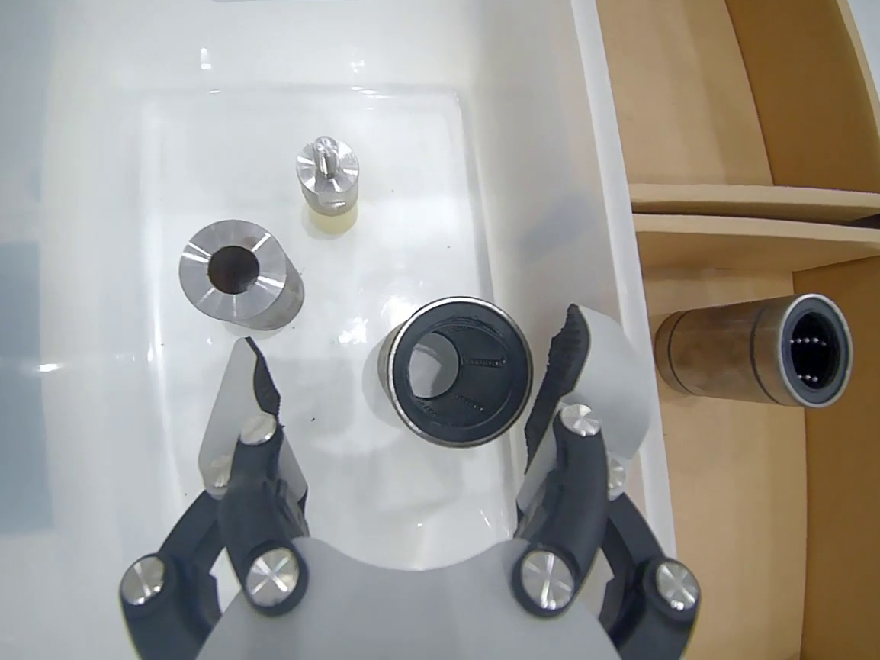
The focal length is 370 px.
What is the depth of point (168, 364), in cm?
17.5
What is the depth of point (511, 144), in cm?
16.5
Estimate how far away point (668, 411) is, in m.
0.215
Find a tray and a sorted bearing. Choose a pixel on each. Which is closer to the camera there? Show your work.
Tray: at (598, 167), depth ≈ 10.9 cm
Sorted bearing: at (759, 352), depth ≈ 15.3 cm
Compare the depths: 10.9 < 15.3
Answer: tray
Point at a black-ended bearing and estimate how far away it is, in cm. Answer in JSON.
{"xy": [453, 381], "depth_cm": 19.4}
